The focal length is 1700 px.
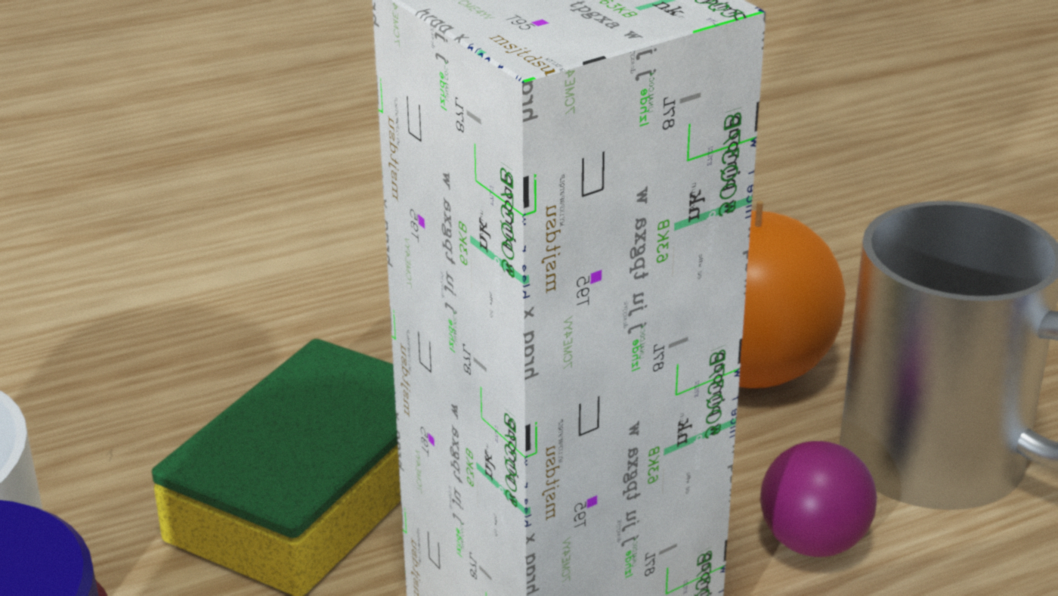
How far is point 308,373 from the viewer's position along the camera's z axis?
0.632m

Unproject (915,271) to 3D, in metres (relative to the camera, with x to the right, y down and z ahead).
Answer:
(0.144, -0.010, 0.636)

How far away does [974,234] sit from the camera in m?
0.626

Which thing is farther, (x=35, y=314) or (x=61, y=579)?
(x=35, y=314)

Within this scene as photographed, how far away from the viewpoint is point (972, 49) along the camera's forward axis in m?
0.955

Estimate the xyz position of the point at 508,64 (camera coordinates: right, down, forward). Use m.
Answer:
(-0.005, -0.056, 0.408)

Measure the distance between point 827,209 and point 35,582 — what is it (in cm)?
48.9

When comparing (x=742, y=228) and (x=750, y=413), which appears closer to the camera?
(x=742, y=228)

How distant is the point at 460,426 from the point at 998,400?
20.8 cm

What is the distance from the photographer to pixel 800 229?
0.659 metres

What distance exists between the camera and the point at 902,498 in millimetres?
616

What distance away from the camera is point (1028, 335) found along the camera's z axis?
580 mm

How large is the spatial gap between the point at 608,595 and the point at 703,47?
6.78 inches

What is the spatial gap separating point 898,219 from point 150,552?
0.959ft

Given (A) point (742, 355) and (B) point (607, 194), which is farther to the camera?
(A) point (742, 355)

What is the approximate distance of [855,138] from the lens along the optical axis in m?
0.863

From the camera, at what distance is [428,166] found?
0.456 metres

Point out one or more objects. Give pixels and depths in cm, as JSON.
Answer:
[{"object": "ball", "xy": [818, 498], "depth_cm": 56.9}]
